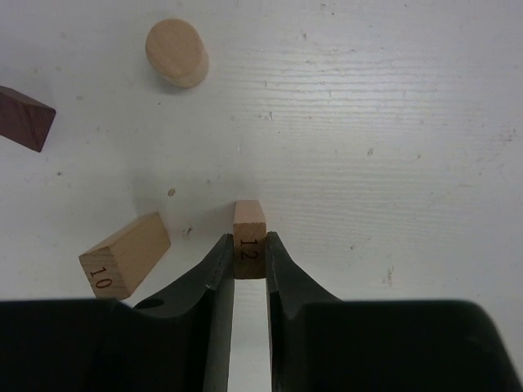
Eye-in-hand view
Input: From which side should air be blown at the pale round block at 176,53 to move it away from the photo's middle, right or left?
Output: Right.
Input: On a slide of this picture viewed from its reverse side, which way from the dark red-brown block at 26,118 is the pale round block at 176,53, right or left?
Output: Left.
